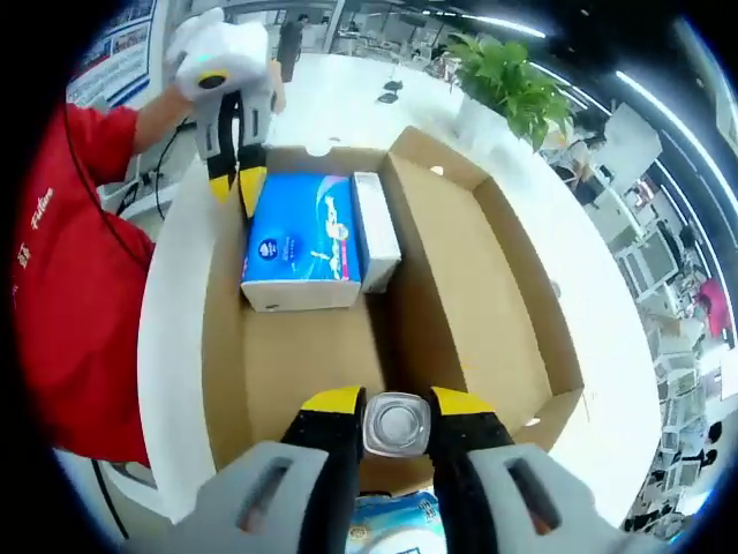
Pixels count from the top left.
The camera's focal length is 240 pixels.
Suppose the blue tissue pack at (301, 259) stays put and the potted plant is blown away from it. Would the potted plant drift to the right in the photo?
yes
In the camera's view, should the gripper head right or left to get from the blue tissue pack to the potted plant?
right
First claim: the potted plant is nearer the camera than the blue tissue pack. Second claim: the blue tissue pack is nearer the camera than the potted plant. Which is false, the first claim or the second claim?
the first claim
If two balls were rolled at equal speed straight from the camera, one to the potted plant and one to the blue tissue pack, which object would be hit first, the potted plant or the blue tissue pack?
the blue tissue pack
